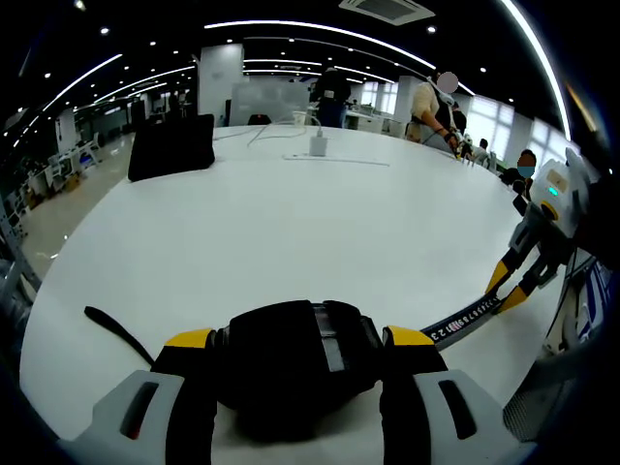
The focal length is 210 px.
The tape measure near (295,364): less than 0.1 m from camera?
Yes
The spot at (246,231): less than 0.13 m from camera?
No
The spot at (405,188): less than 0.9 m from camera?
Yes
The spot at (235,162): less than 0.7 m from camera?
Yes
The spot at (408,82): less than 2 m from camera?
No
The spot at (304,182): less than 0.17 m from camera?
No
